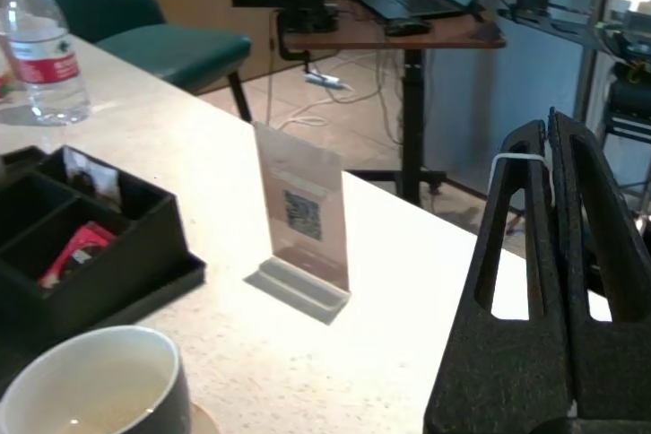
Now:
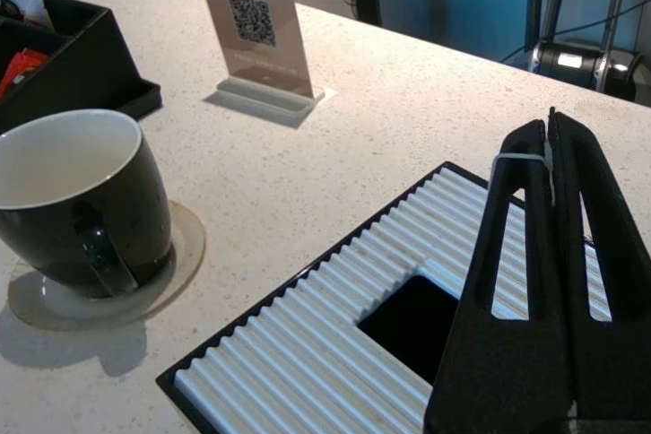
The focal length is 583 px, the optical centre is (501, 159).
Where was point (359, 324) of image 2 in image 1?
out of view
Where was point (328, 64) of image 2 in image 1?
[368, 249]
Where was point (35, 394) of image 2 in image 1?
out of view
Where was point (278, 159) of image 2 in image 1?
[306, 361]
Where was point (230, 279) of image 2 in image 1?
out of view
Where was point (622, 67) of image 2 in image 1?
out of view
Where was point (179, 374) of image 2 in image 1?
out of view
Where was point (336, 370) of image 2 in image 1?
out of view
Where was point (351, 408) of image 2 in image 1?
out of view
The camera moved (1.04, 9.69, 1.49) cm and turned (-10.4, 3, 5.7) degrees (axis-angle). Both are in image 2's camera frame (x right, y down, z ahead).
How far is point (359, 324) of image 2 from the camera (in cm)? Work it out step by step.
Match in image 1: out of view, so can't triangulate
Estimated depth: about 19.0 cm
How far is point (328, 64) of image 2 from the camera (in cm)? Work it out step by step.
Match in image 1: (368, 249)
Lens distortion: small
Corrected for the turn = (368, 249) rotated by (10.4, -3, -5.7) degrees = (342, 157)
Shift in y = 157 - 64 = 93 px
Pixels from centre = 157 - 159 = -2 px
Depth = (focal length * move down - pixels from centre * move ahead) / shift = (583 * 9.69 - (-2) * 1.49) / 93 = (5649.27 - (-2.98)) / 93 = 5652.25 / 93 = 60.8 cm
